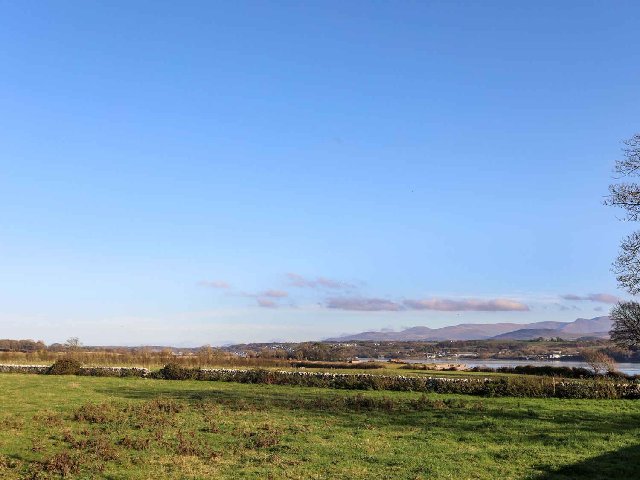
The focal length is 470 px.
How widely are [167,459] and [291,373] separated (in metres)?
22.8

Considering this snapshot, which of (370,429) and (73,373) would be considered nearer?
(370,429)

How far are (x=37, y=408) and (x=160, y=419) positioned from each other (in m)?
6.95

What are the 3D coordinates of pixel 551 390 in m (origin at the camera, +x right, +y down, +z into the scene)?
(12.29, 8.01, 25.19)

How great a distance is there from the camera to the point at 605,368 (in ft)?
150

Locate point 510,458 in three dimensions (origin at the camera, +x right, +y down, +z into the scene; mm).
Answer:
(4842, 5564, 12039)

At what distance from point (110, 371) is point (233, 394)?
62.6ft

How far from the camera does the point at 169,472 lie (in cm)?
1079

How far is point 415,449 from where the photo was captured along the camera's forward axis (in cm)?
1281

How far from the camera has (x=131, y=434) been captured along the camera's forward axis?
14461mm

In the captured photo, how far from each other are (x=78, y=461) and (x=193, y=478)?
3.09 meters

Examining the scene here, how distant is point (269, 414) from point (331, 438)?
5.09 meters

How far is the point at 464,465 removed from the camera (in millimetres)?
11398

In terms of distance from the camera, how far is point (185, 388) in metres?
29.4

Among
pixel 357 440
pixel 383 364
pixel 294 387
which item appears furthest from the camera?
pixel 383 364

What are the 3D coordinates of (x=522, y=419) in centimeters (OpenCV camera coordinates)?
(749, 666, 1756)

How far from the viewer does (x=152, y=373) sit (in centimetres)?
3872

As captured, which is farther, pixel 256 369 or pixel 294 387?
pixel 256 369

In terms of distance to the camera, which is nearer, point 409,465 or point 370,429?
point 409,465

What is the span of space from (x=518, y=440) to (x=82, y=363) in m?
48.2

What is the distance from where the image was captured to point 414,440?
14.0m

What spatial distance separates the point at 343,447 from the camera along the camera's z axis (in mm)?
13070

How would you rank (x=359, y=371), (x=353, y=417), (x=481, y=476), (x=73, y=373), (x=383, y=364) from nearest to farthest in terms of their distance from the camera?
(x=481, y=476)
(x=353, y=417)
(x=73, y=373)
(x=359, y=371)
(x=383, y=364)
